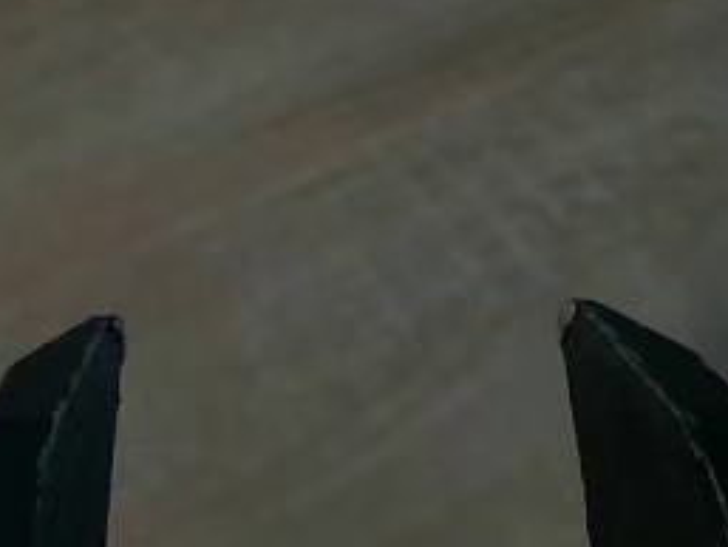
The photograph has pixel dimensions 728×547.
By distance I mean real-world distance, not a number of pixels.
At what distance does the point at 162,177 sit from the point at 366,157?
5.2cm

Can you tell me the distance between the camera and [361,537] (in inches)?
9.11

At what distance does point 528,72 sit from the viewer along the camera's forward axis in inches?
12.01

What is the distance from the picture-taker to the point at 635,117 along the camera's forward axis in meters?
0.292

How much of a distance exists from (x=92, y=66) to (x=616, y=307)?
0.527 feet

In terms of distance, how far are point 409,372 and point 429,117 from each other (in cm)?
7.6

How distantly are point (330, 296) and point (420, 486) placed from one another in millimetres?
52

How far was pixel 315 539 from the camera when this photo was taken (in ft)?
0.760

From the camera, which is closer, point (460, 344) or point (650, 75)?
point (460, 344)

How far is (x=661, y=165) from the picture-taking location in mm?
282

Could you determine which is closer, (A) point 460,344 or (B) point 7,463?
(B) point 7,463

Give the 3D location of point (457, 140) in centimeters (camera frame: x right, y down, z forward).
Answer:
(2.3, -3.4, 29.3)

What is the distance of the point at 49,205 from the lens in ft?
0.956

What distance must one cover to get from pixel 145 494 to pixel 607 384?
6.29 inches

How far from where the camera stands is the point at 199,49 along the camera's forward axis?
0.322 metres

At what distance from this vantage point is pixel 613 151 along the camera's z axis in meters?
0.286

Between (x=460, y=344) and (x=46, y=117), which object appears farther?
(x=46, y=117)

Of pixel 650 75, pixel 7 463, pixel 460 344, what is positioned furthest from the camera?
pixel 650 75

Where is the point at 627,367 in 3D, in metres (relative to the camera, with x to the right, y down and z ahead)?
(0.021, 0.007, 0.095)

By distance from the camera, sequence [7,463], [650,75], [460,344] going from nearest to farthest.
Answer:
1. [7,463]
2. [460,344]
3. [650,75]

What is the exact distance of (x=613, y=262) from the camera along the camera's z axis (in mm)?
266

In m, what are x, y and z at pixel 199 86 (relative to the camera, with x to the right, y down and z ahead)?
(-0.045, -0.052, 0.313)
